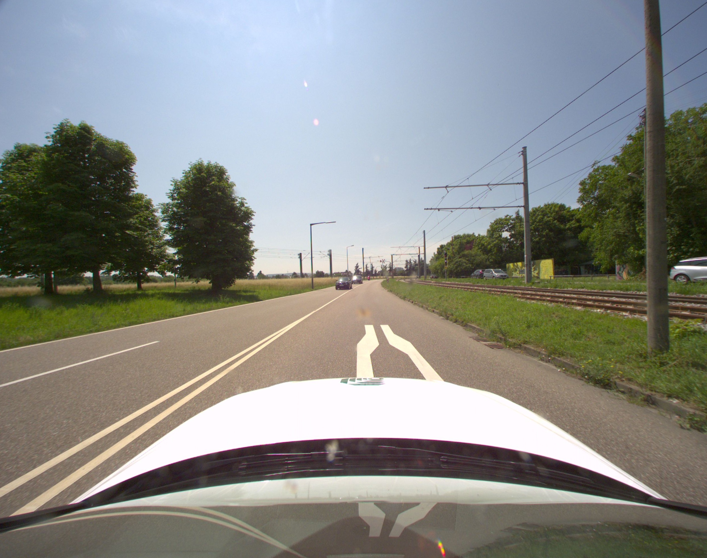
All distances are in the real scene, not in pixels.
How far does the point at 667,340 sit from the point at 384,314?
7.89 metres

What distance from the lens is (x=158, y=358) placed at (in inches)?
212

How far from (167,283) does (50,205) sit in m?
28.9

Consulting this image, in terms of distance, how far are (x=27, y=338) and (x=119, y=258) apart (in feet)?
43.8

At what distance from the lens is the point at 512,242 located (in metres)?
59.9

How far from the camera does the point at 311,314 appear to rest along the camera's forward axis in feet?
38.2

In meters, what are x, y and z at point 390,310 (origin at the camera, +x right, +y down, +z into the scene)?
(1.50, 1.54, 12.36)

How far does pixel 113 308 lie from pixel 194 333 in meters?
8.03

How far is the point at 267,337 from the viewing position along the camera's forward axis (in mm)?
7008

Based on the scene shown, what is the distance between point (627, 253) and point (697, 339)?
21152 millimetres

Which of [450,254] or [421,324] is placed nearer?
[421,324]

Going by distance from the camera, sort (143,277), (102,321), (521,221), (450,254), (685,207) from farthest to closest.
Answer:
(450,254), (521,221), (143,277), (685,207), (102,321)

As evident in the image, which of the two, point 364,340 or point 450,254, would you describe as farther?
point 450,254

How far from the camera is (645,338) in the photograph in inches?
153

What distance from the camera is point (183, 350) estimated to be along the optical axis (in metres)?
5.92

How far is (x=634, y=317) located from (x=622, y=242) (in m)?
22.2

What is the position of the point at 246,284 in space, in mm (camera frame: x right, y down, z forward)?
(-13800, 825, 32782)

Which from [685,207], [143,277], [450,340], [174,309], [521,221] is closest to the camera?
[450,340]

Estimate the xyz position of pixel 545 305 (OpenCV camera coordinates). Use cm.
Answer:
(550, 83, 781)

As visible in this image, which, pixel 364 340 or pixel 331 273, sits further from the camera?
pixel 331 273

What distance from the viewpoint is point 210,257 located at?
66.1 ft

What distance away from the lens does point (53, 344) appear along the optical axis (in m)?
6.65

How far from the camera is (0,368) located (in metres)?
4.80
